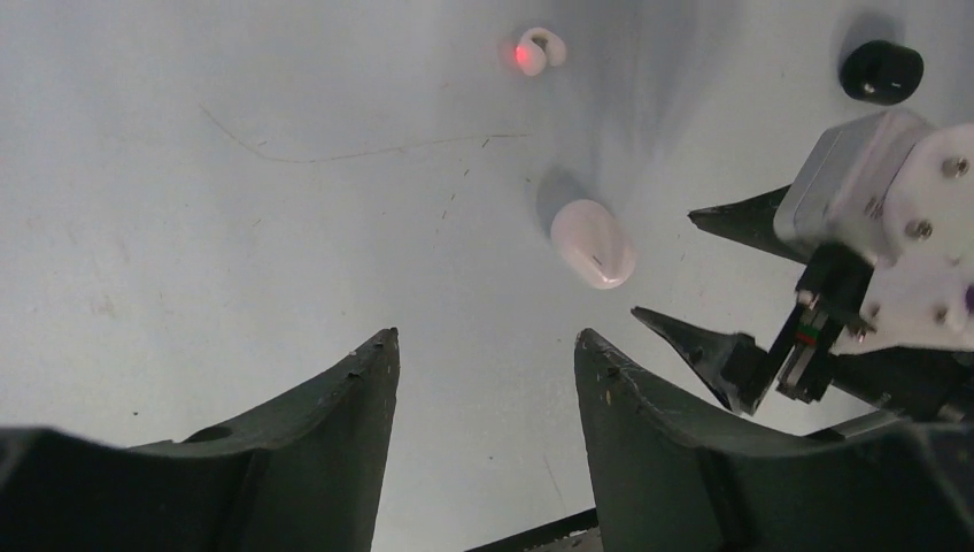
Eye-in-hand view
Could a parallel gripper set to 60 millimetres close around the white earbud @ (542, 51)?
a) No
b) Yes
b

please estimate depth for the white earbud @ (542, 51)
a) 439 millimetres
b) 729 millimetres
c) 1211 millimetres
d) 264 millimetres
d

